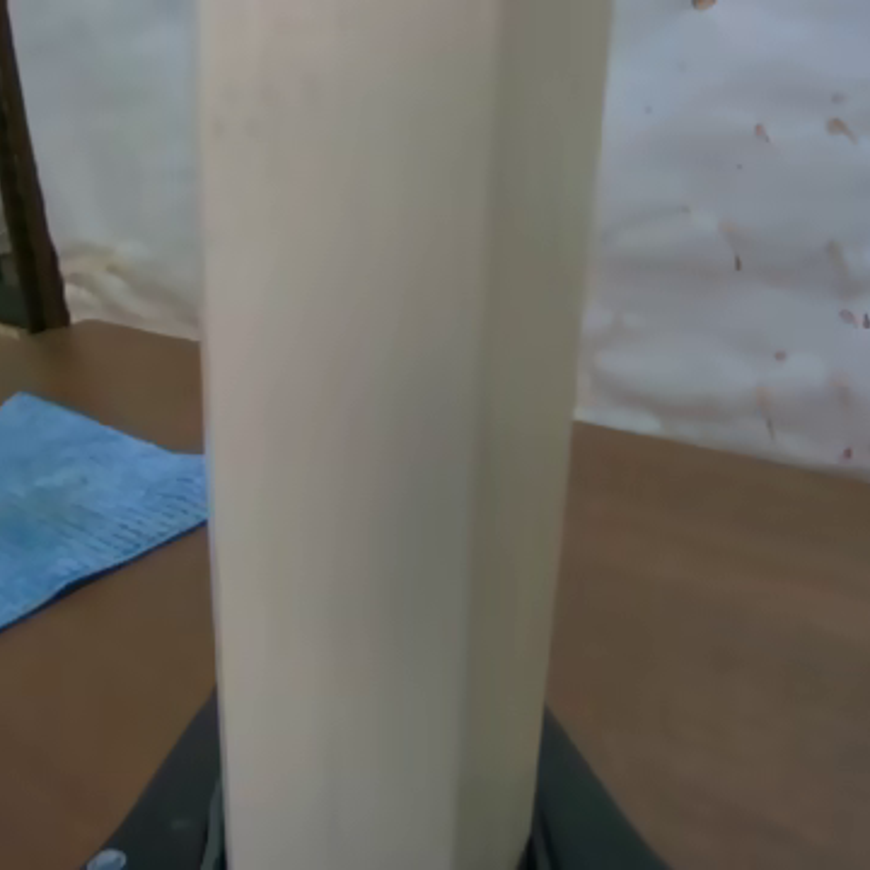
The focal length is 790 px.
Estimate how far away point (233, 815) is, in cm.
6.2
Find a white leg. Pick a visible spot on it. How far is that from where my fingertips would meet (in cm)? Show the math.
Where the fingertips would meet: at (367, 682), depth: about 9.9 cm
White leg: at (399, 124), depth: about 4.8 cm
Ahead = object depth - fingertip depth = 4.8 - 9.9 = -5.1 cm
Right of the fingertips: about 0.2 cm
Down from the fingertips: about -5.0 cm
Total distance = sqrt(ahead^2 + right^2 + down^2) = sqrt((-5.1)^2 + 0.2^2 + (-5.0)^2) = 7.1 cm
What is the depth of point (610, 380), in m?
0.516
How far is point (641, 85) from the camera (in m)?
0.444
